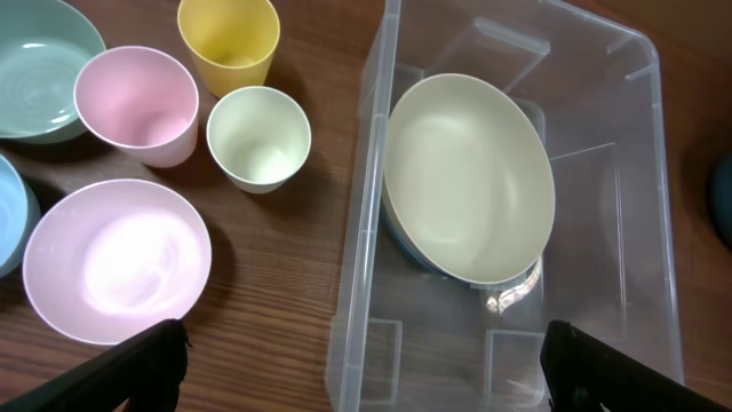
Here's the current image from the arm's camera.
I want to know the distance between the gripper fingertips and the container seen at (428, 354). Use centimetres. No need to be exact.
The gap is 30 centimetres.
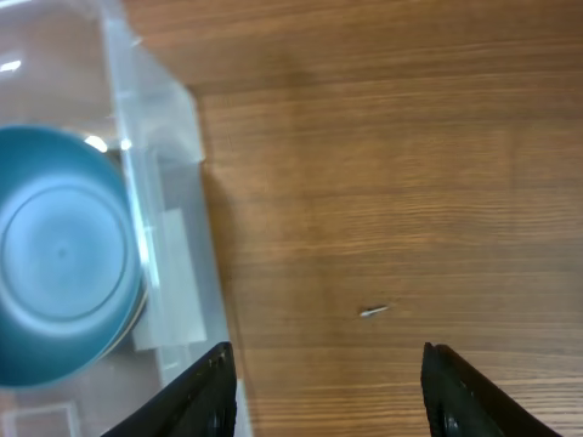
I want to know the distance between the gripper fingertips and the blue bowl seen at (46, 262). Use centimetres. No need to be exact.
The gap is 37 centimetres.
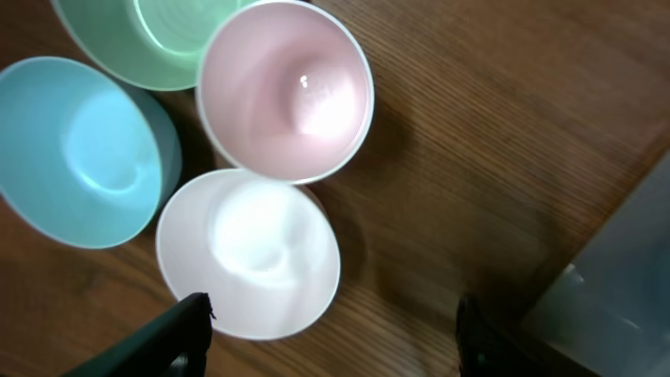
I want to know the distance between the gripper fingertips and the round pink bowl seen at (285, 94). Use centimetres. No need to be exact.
The gap is 17 centimetres.
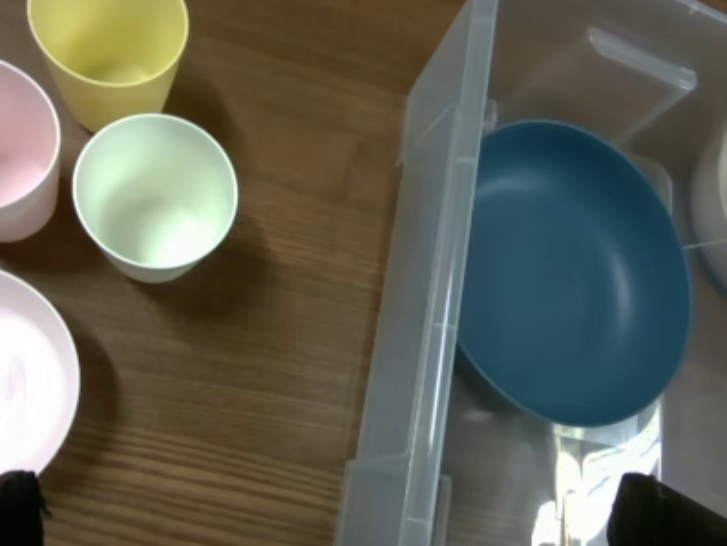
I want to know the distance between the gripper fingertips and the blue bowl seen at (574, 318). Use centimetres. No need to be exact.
The gap is 35 centimetres.
